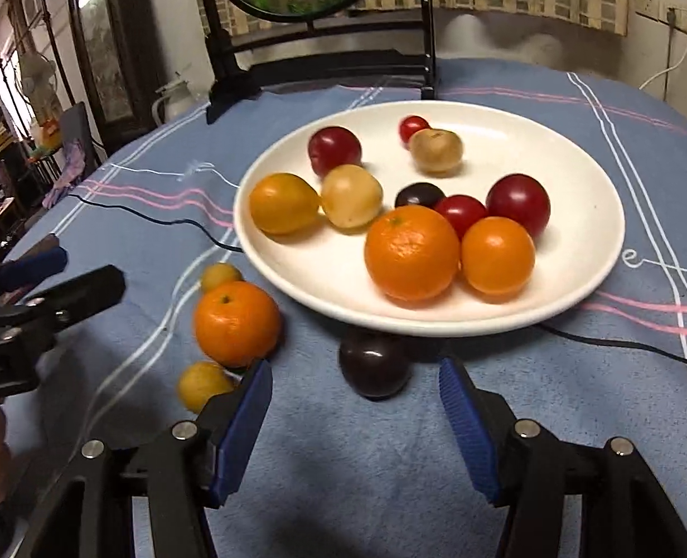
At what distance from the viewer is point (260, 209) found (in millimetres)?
189

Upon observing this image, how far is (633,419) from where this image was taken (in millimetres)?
100

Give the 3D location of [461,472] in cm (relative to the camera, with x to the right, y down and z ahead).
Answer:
(4.5, 7.5, 11.2)

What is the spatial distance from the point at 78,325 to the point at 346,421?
0.21m

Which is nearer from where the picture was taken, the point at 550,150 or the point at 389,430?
the point at 389,430

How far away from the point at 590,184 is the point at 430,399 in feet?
0.60

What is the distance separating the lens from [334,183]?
0.20 meters

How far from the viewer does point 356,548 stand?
0.10 m

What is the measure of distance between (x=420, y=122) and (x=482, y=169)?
0.222 feet

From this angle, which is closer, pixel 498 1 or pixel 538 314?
pixel 538 314

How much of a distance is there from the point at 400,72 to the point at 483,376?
421 millimetres

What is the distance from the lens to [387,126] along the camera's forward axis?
0.29m

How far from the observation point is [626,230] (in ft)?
0.56

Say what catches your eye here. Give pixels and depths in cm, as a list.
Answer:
- desk [613,413]: 10.6 cm
- dark plum [375,364]: 12.8 cm

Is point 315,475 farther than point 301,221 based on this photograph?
No

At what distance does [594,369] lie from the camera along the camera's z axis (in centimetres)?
12.3

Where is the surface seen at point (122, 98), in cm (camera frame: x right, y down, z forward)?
(-106.4, -84.8, 121.7)

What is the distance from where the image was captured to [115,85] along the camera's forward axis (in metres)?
1.17
